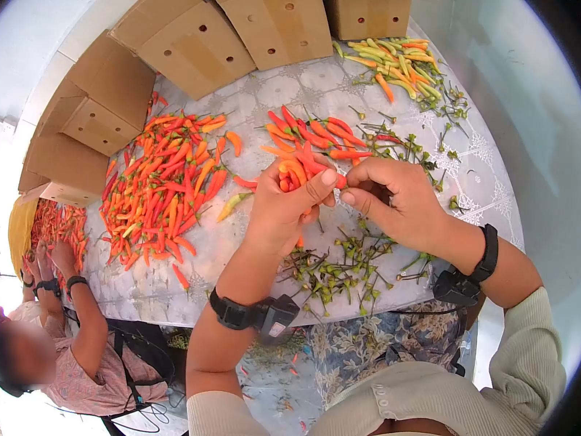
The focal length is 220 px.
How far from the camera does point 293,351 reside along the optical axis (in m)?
0.935

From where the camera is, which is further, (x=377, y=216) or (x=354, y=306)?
(x=354, y=306)

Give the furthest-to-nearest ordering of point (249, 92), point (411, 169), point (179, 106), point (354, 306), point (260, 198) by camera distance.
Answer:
point (179, 106) → point (249, 92) → point (354, 306) → point (260, 198) → point (411, 169)

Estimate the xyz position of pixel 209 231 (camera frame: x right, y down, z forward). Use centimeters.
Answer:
(-12.5, 2.1, 32.8)

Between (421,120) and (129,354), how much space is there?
94.0cm

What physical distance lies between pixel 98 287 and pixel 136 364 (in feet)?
1.020

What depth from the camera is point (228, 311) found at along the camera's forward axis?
0.226 m

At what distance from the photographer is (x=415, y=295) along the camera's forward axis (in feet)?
0.794

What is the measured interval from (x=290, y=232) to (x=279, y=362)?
1004 millimetres

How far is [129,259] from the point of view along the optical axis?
1.156 ft

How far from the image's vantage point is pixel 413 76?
10.92 inches

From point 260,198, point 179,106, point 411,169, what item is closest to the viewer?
point 411,169

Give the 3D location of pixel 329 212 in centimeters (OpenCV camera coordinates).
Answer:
(5.2, -0.7, 29.3)

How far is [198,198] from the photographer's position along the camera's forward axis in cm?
33.5

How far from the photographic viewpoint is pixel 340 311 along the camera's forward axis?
0.859 feet

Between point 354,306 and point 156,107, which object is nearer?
point 354,306

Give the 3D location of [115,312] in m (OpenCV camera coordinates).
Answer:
(-0.391, 0.215, 0.354)

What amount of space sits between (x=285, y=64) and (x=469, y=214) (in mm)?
399

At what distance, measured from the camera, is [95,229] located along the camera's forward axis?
16.64 inches

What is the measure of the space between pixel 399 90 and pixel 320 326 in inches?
21.87

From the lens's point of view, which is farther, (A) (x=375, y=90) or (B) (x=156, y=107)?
(B) (x=156, y=107)

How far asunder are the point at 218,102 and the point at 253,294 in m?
0.360

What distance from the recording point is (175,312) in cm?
31.5
